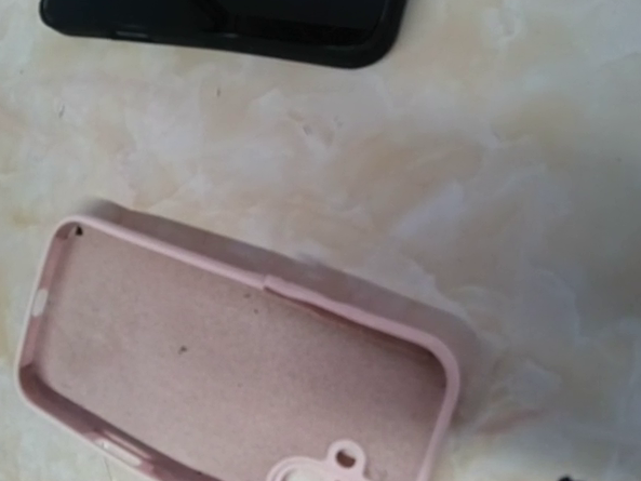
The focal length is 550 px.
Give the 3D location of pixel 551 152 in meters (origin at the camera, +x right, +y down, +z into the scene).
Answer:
(0.066, -0.025, 0.150)

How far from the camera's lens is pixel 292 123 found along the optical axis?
175mm

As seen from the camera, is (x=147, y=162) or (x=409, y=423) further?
(x=147, y=162)

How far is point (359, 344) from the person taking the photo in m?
0.16

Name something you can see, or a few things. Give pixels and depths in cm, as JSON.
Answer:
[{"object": "black phone case", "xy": [227, 2], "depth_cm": 17.6}]

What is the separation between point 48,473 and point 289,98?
172mm

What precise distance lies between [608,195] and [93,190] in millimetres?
175

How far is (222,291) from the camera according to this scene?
0.18 m

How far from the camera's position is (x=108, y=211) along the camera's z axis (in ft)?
0.64

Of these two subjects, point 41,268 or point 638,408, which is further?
point 41,268

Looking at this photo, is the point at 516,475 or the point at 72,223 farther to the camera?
the point at 72,223

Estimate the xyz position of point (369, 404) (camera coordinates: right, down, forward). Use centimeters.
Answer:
(1.4, 4.8, 15.9)

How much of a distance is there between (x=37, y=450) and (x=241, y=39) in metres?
0.18

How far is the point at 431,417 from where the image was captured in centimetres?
15.4

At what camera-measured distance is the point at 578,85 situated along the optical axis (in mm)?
149

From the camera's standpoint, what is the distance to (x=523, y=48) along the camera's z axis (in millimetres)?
155

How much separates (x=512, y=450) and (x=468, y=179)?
7.8 centimetres

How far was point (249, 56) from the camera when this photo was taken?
0.18 meters
